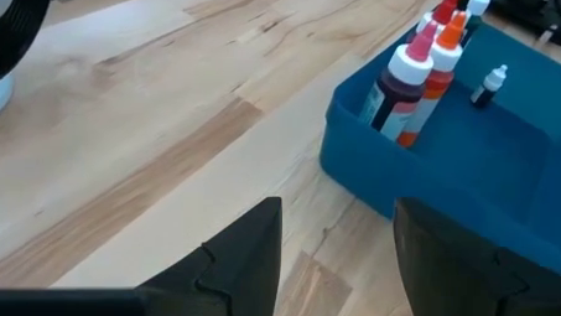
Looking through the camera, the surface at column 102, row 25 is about 0.368 m away.
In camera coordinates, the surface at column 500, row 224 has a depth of 0.226 m.
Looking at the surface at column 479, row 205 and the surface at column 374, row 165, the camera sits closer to the surface at column 479, row 205.
